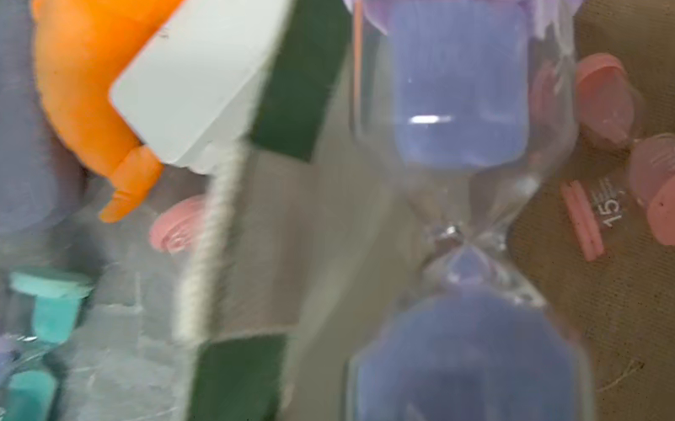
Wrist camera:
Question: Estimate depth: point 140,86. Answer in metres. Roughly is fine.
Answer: 0.37 metres.

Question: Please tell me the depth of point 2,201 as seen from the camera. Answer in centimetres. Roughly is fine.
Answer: 42 centimetres.

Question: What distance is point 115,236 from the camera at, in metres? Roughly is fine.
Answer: 0.43 metres.

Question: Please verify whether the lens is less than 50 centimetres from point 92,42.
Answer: Yep.

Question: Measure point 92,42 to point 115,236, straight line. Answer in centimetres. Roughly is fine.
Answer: 13 centimetres.

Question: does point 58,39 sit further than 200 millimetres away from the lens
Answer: Yep.

